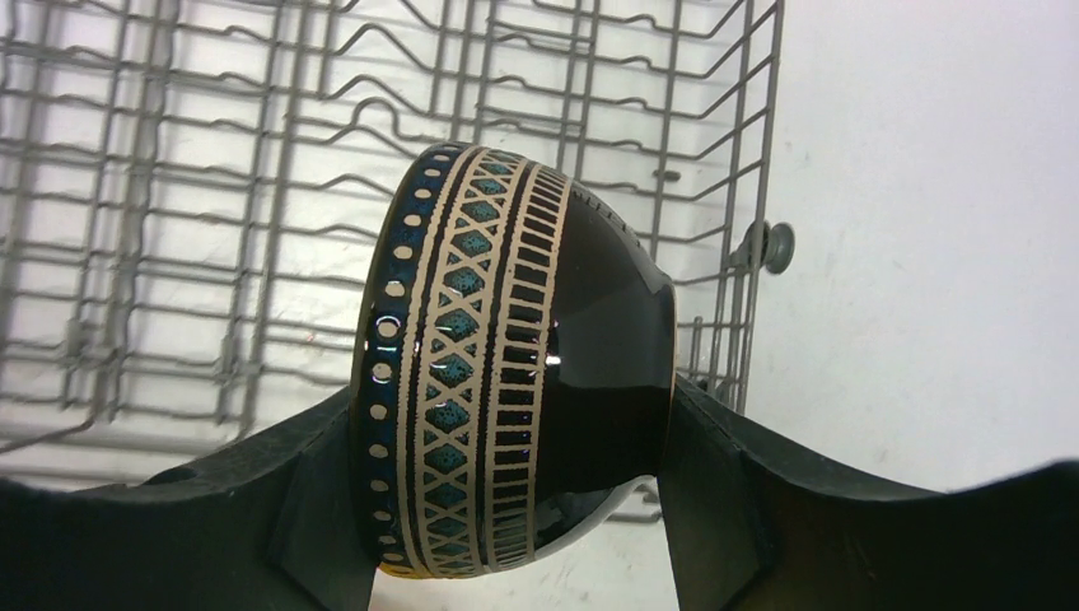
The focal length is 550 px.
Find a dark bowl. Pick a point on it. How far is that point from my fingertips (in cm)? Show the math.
Where the fingertips would meet: pixel (524, 372), depth ~ 14.9 cm
Dark bowl: pixel (514, 362), depth ~ 9.7 cm
Ahead = object depth - fingertip depth = 9.7 - 14.9 = -5.2 cm
Right of the fingertips ~ -0.1 cm
Down from the fingertips ~ -0.8 cm
Distance = sqrt(ahead**2 + right**2 + down**2) = sqrt((-5.2)**2 + (-0.1)**2 + (-0.8)**2) = 5.3 cm
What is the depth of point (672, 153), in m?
0.379
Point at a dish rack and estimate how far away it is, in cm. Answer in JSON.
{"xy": [219, 124], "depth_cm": 33.4}
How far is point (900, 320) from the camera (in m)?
0.403
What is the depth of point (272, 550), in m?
0.071
